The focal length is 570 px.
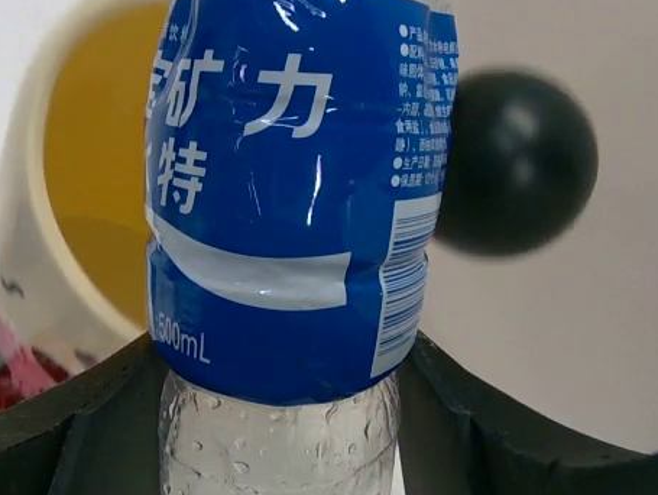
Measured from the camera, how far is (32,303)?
24.8 centimetres

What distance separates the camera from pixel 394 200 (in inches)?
3.92

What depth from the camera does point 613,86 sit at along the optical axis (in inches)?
15.81

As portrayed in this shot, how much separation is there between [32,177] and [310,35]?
0.550 ft

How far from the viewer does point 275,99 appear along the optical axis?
9.0 centimetres

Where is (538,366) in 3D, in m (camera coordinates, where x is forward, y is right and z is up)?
(0.517, 0.190, -0.108)

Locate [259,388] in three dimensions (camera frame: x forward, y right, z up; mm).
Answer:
(102, -13, -26)

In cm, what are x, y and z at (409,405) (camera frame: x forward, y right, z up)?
(11.9, 1.7, -3.3)

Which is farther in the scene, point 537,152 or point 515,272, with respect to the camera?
point 515,272

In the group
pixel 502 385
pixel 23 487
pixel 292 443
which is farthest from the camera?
pixel 502 385

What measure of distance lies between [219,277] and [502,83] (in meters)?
0.145

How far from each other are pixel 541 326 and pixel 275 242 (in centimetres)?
45.7

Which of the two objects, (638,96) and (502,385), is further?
(502,385)

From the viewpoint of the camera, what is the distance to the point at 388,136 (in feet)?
0.314

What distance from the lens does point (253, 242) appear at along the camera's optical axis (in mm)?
94

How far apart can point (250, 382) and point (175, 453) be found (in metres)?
0.031

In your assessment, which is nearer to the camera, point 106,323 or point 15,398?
point 106,323

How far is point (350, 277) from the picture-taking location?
0.324ft

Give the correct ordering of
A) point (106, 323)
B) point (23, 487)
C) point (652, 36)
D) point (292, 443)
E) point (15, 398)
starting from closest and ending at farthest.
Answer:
point (23, 487), point (292, 443), point (106, 323), point (15, 398), point (652, 36)

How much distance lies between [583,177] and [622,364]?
320mm

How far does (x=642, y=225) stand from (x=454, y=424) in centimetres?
39.8

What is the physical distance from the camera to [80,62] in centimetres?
22.0

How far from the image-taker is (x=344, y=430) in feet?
0.372
